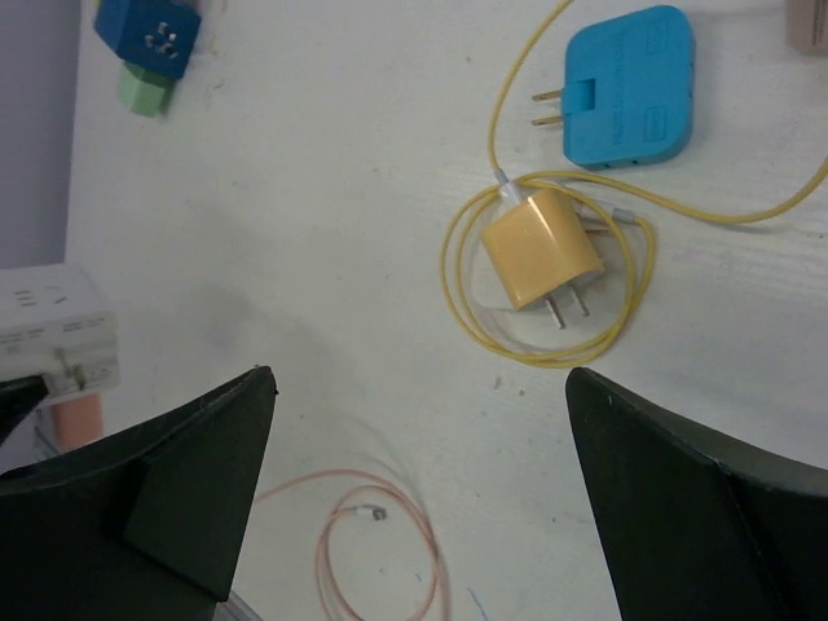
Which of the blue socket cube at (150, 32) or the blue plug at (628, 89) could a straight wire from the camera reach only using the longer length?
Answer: the blue socket cube
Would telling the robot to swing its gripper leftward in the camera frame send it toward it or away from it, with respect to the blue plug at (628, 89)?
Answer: away from it
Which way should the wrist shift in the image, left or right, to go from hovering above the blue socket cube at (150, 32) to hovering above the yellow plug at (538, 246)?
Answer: right
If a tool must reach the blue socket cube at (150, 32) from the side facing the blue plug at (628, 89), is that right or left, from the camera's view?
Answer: right
